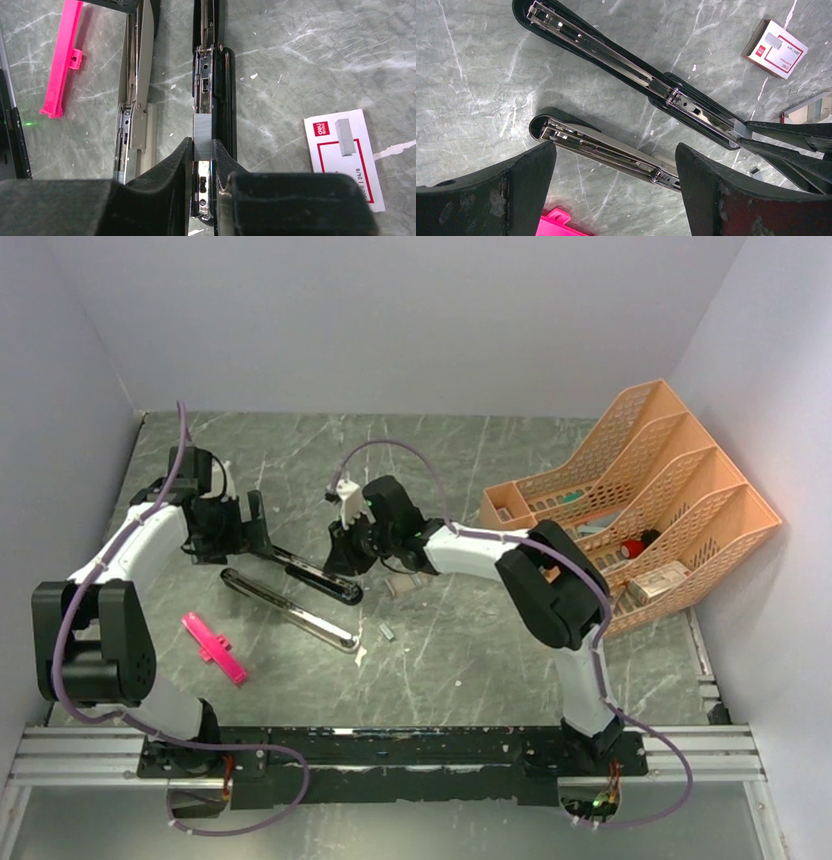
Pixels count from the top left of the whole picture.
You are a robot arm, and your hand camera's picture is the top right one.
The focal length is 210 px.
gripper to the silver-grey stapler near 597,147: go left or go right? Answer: Left
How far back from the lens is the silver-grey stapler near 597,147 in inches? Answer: About 8 inches
